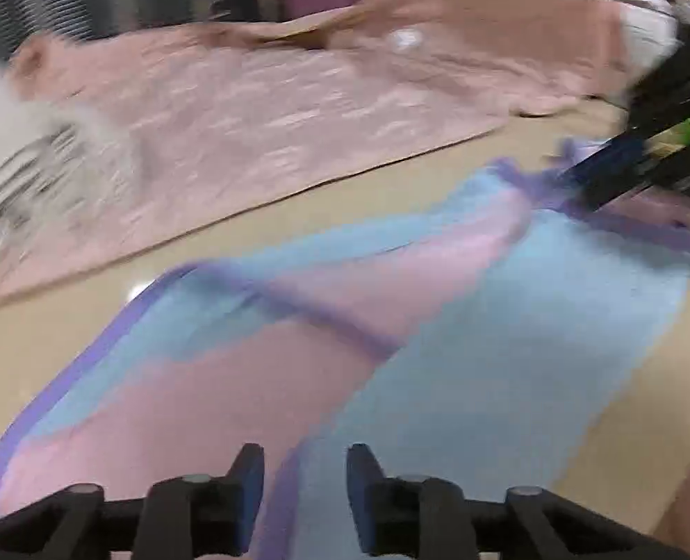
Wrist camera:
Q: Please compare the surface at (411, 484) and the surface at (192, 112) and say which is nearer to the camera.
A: the surface at (411, 484)
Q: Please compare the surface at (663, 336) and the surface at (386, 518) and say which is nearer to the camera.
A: the surface at (386, 518)
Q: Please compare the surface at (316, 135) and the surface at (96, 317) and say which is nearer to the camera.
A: the surface at (96, 317)
